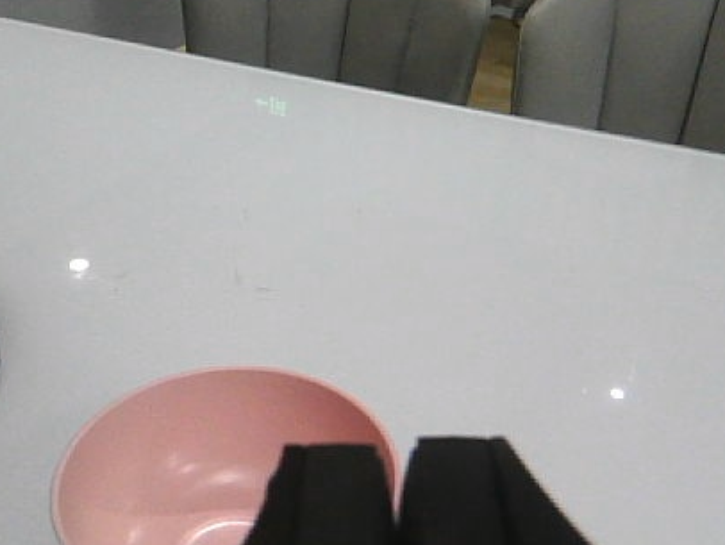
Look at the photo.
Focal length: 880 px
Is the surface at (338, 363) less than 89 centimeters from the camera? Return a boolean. true
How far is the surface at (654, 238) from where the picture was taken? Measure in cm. 66.9 centimeters
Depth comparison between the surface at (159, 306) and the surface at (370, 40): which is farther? the surface at (370, 40)
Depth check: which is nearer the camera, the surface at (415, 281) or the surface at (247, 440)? the surface at (247, 440)
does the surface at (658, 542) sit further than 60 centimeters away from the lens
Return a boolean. false
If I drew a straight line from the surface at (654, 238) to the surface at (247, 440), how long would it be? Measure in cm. 39.3 centimeters
